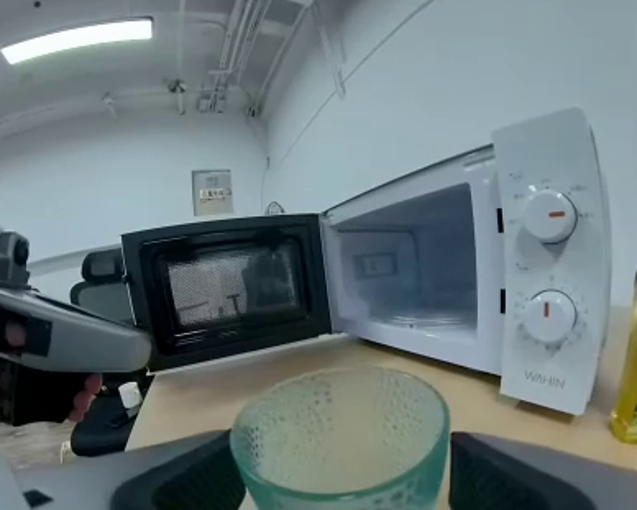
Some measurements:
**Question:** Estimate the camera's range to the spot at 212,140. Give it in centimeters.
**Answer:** 292.4 cm

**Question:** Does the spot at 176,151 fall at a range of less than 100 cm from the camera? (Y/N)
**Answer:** N

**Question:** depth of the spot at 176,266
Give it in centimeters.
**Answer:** 39.7 cm

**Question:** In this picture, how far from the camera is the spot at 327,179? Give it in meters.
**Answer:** 1.849 m

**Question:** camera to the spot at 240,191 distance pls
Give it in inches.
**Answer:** 119.2 in

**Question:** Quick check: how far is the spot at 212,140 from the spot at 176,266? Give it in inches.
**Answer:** 121.7 in

